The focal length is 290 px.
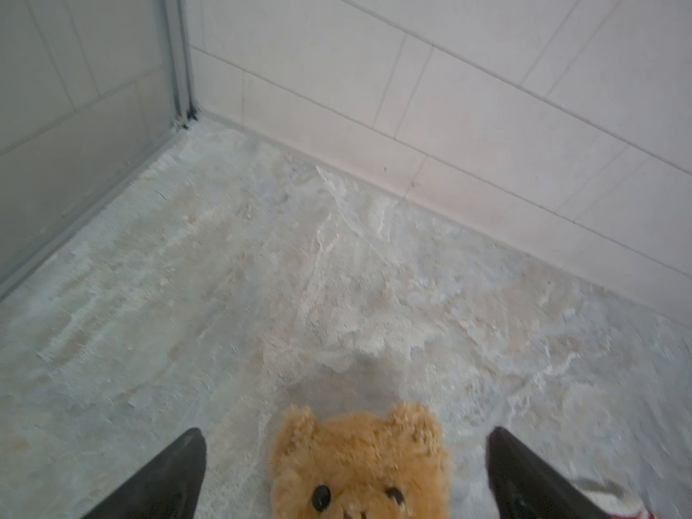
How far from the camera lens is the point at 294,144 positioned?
506 millimetres

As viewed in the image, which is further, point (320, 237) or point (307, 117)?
point (307, 117)

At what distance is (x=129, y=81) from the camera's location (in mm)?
394

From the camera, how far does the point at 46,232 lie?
0.342 m

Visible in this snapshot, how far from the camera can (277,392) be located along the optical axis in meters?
0.275

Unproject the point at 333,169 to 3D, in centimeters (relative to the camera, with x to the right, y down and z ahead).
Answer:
(-2.3, -14.0, 49.8)

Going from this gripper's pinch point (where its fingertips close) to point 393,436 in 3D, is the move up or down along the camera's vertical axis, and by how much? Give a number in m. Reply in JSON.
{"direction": "down", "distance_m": 0.064}

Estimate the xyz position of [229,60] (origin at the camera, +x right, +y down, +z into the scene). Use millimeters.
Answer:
(-174, -276, 446)

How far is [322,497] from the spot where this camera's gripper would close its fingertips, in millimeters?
120

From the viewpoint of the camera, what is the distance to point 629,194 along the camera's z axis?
449 millimetres

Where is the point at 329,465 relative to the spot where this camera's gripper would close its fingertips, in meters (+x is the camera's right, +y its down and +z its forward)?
(-0.010, 0.074, 0.098)

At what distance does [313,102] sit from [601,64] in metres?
0.371

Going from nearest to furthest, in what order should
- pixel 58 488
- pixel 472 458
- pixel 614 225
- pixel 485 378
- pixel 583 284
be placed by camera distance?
pixel 58 488 < pixel 472 458 < pixel 485 378 < pixel 614 225 < pixel 583 284

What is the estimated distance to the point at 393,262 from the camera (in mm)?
417

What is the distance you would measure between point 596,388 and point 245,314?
47.9 centimetres

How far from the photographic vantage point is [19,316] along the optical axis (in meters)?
0.248

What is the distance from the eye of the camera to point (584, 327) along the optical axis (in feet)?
1.518

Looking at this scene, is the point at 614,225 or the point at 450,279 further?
the point at 614,225

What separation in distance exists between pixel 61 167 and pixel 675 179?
804 millimetres

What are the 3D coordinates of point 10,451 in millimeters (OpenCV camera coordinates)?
(-242, 129, 199)

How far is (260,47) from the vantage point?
42.6 centimetres

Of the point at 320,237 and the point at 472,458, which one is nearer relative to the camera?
the point at 472,458

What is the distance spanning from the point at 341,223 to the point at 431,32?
0.817ft

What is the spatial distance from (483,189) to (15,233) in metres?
0.620

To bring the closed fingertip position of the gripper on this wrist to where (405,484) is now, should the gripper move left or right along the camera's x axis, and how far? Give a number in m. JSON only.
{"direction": "right", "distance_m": 0.040}

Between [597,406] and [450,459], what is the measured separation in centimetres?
24.9

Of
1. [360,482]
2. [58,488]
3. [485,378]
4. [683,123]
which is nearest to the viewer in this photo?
[360,482]
